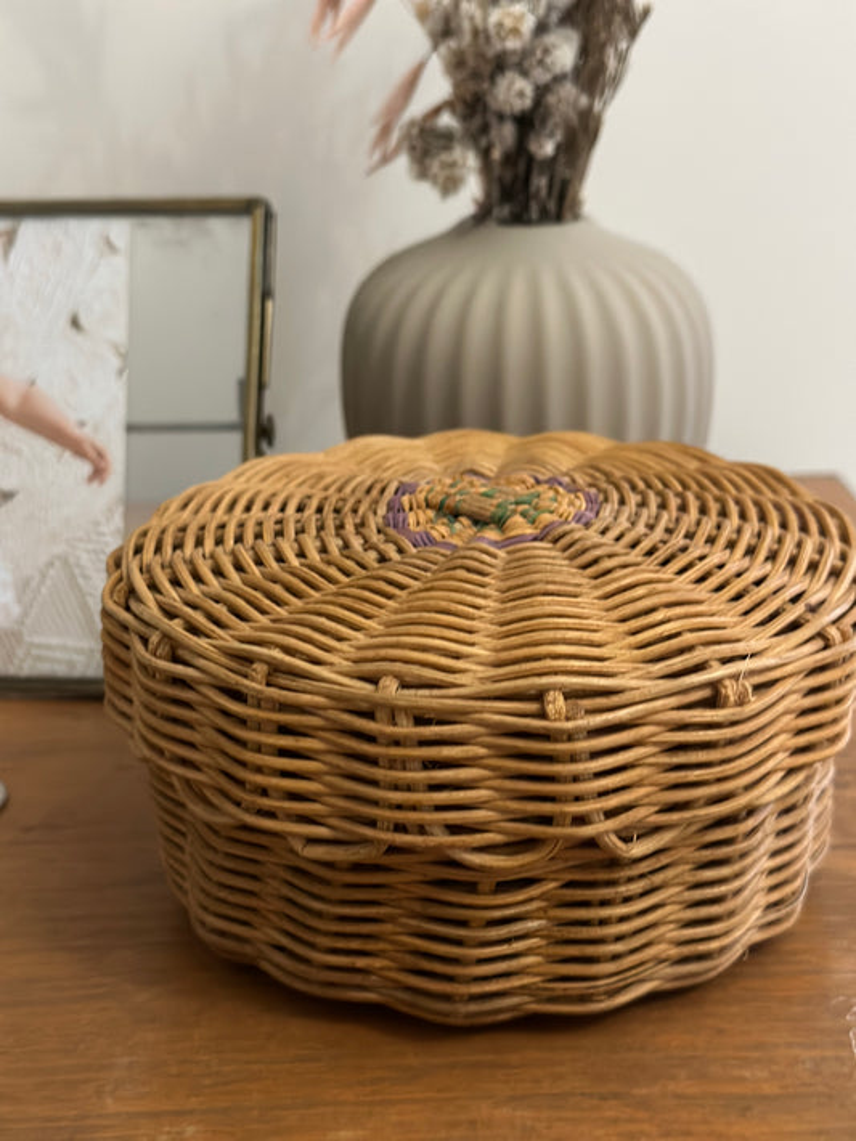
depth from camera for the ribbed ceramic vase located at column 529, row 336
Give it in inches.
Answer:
32.7 inches.
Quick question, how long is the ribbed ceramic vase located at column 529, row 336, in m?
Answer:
0.160 meters.
